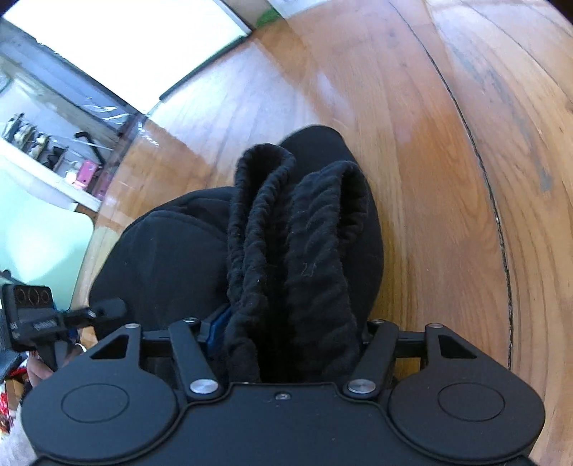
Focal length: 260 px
Range to the surface at 481,365 (cm)? Just the number.
Answer: 5.6
The surface at 410,349 is less than 16 cm from camera, true? (yes/no)
Answer: Yes
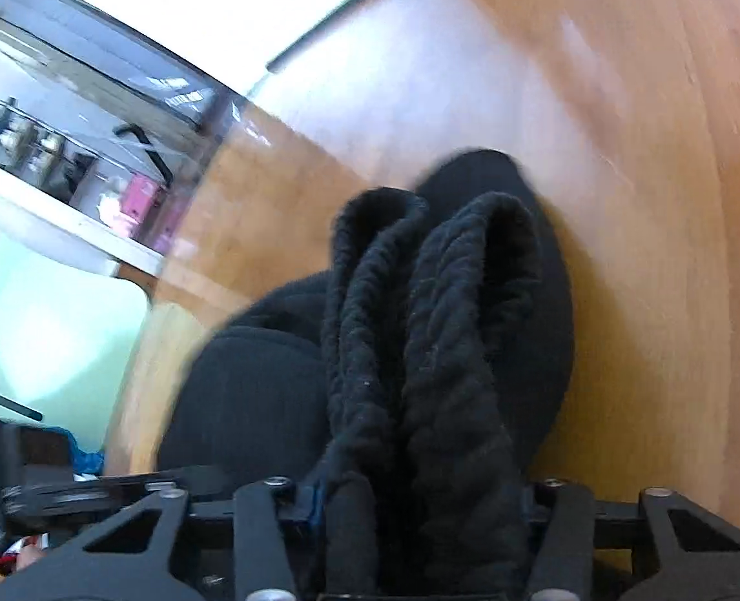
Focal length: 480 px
Range to the surface at 469,428 (cm)? Just the number.
Answer: 9.9
The surface at 146,69 is less than 500 cm from camera, true? (yes/no)
Answer: Yes
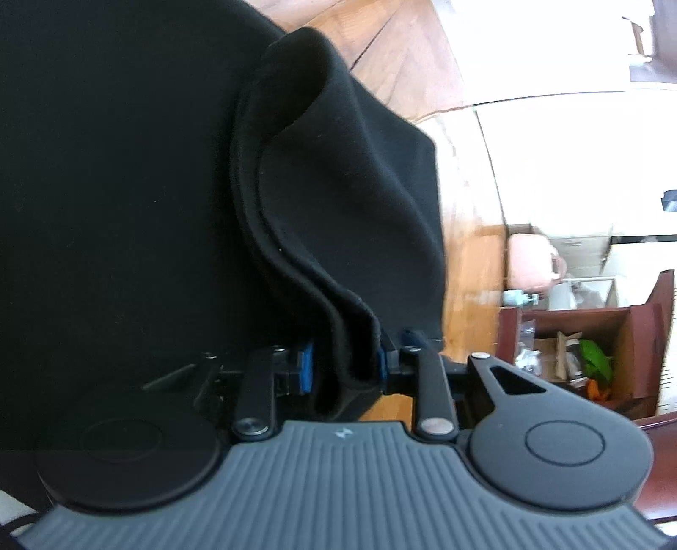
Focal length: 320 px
Range to the surface at 382,493 (cm)? Just the number.
Answer: 4.7
The surface at 432,443 is less than 4 cm from camera, true? (yes/no)
Answer: No
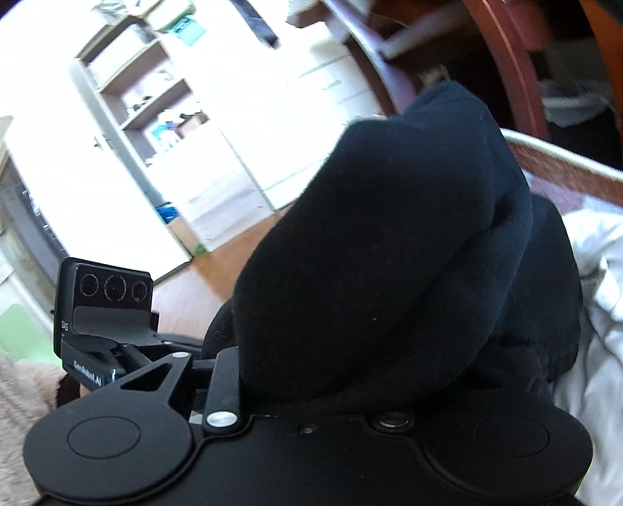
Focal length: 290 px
Range to the surface at 213,142 (cm)? Just the number.
Answer: 125.0
The surface at 212,487 is less than 2.2 cm from camera, true? (yes/no)
Answer: No
